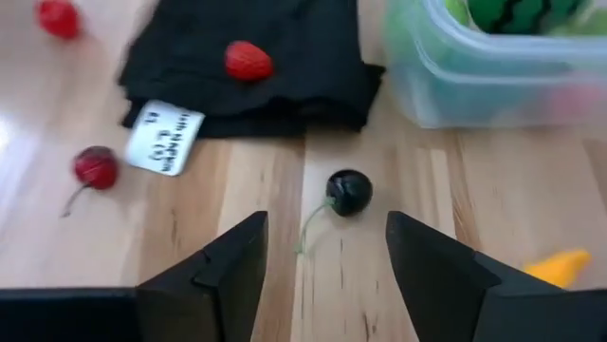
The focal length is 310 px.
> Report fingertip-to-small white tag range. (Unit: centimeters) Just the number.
13.1
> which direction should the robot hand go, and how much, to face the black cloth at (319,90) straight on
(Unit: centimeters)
0.3 to the left and 4.1 up
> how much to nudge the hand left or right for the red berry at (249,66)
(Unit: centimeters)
4.5 to the left
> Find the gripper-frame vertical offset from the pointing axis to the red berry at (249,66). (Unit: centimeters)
5.3 up
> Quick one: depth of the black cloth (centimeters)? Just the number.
16.5
